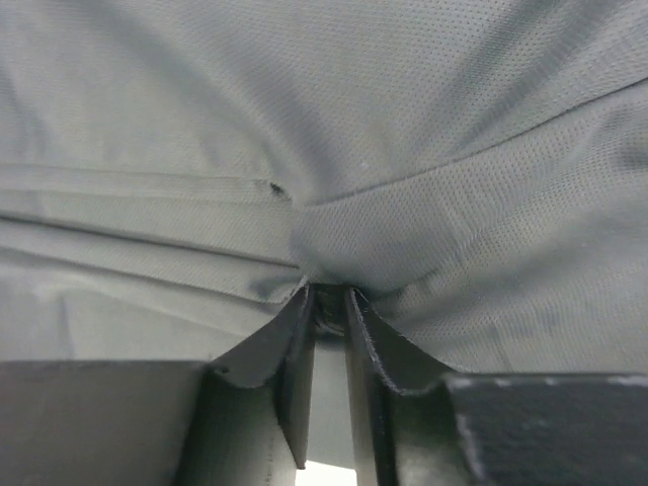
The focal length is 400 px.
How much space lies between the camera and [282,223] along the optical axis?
15.2cm

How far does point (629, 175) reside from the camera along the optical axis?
0.392ft

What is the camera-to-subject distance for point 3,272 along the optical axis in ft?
0.626

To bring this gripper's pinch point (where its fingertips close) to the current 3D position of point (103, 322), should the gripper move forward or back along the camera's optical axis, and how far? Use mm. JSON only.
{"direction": "forward", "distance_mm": 41}

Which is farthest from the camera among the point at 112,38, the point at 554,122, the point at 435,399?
the point at 112,38

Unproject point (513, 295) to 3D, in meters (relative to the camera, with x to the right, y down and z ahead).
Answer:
(0.064, 0.016, 0.141)

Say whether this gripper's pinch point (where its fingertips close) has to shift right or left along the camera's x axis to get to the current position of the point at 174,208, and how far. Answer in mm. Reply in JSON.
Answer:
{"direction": "left", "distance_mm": 62}

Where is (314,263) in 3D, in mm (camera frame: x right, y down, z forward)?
(-7, 5, 150)

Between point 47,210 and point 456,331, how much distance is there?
0.179 metres

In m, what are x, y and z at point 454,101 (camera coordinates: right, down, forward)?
(0.037, -0.045, 0.120)

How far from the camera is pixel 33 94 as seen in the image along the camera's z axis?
0.502 ft

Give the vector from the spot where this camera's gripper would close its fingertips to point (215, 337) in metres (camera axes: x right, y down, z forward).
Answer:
(-0.051, 0.022, 0.030)

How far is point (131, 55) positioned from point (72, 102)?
1.33 inches

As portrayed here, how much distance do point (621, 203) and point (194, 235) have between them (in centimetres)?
15.1

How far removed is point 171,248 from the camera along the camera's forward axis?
0.168 meters

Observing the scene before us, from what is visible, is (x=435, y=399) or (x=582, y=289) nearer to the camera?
(x=435, y=399)

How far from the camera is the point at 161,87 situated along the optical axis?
0.472 ft

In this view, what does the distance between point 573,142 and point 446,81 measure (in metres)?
0.043

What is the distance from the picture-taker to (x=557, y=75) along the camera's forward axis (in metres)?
0.112

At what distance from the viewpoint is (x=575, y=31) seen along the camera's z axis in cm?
10.5

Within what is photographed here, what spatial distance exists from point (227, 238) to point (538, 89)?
0.389 ft

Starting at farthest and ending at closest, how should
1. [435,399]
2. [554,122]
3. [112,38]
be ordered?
[112,38] > [554,122] > [435,399]

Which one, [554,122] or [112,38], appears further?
[112,38]

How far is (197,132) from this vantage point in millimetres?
146

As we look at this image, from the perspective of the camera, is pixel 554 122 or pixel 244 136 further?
pixel 244 136

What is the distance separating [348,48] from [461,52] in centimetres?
3.3

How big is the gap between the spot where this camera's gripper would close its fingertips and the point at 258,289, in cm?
3.3
